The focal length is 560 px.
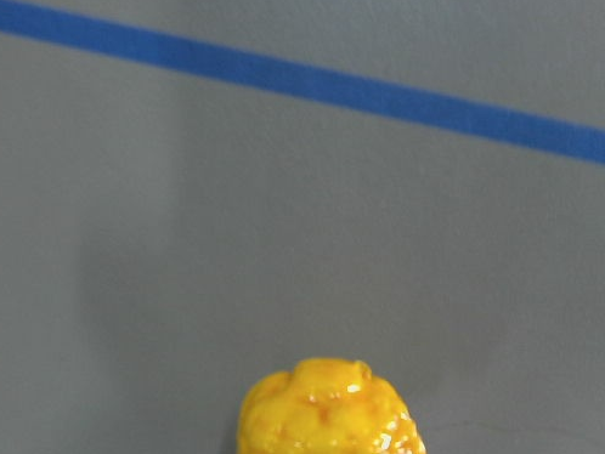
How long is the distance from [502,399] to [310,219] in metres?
0.085

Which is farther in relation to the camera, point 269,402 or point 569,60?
point 569,60

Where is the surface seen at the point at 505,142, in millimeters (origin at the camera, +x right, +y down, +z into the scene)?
(62, -26, 177)

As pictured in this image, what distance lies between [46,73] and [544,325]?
175 mm

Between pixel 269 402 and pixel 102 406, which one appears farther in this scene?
pixel 102 406

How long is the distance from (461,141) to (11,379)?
16.2 cm

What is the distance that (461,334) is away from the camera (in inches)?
7.10

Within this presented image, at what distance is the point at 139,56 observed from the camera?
0.171 m

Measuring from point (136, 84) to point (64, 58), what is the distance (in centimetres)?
2.3

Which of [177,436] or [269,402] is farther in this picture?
[177,436]

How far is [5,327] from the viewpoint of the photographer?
17.5 cm

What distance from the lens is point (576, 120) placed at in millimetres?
177

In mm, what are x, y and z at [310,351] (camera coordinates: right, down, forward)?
(2, 40, 179)

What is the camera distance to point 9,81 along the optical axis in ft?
0.557

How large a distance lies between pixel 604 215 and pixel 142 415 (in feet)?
0.524

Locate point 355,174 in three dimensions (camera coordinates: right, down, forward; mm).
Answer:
(16, -16, 176)

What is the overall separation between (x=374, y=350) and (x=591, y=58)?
0.364 feet

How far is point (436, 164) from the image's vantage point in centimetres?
17.6

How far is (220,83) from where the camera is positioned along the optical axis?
17.2 centimetres

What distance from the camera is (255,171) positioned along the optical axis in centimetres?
17.4

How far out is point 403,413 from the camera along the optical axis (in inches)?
5.72
